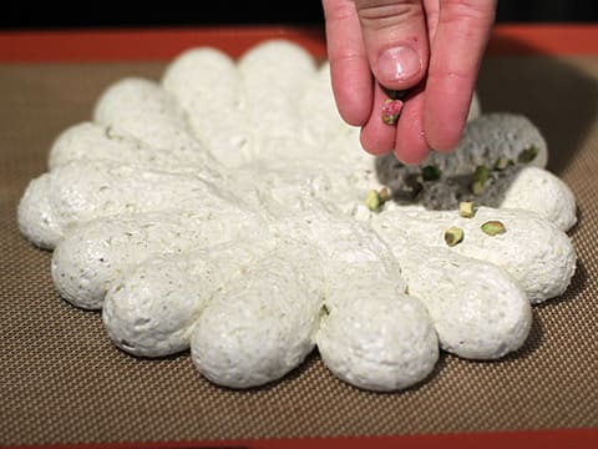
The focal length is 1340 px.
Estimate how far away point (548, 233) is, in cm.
48.1
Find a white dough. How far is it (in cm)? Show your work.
Position in the image: (287, 231)
Edge pixels: (29, 186), (567, 280)
Size in pixels = sqrt((567 - 29)**2 + (280 - 186)**2) = 546 px
Actual size ~ 20.0 cm
Distance = focal length * actual size / size in pixels = 1340 * 20.0 / 546 = 49.1 cm
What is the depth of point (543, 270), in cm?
47.8
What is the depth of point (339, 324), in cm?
45.5
